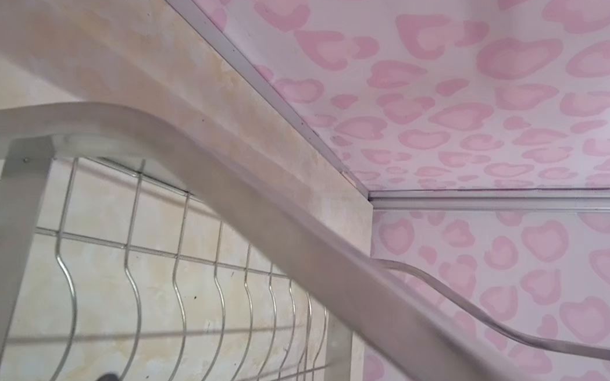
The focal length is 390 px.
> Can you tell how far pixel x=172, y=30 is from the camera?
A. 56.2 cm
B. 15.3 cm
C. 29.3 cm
C. 29.3 cm
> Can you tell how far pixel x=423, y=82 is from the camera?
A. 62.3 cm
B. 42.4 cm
B. 42.4 cm
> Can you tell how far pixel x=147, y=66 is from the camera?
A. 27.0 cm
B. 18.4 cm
A. 27.0 cm
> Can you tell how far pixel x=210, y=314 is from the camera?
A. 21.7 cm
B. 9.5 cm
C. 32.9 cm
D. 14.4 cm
C. 32.9 cm
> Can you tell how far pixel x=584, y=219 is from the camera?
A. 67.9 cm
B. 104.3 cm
A. 67.9 cm
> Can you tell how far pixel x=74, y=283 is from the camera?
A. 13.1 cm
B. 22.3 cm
B. 22.3 cm
